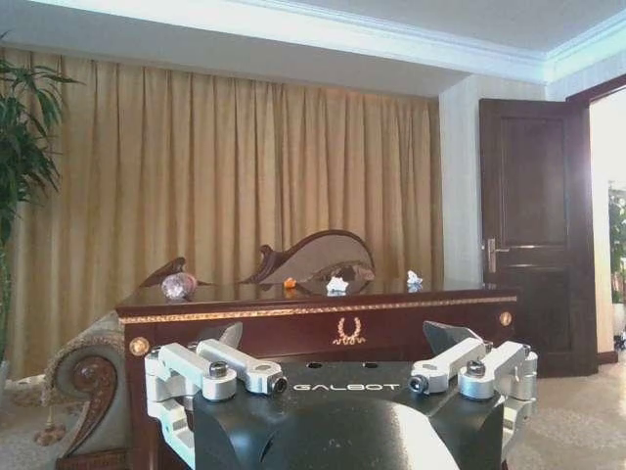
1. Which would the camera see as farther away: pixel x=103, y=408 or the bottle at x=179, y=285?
That's pixel x=103, y=408.
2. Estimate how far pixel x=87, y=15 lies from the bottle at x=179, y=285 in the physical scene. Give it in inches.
79.8 inches or so.
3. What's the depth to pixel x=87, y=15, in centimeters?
Looks like 214.3 centimeters.
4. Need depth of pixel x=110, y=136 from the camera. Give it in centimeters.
It's 281.9 centimeters away.
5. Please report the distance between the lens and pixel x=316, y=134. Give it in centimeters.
Around 336.1 centimeters.
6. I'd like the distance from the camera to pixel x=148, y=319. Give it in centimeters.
Approximately 91.2 centimeters.
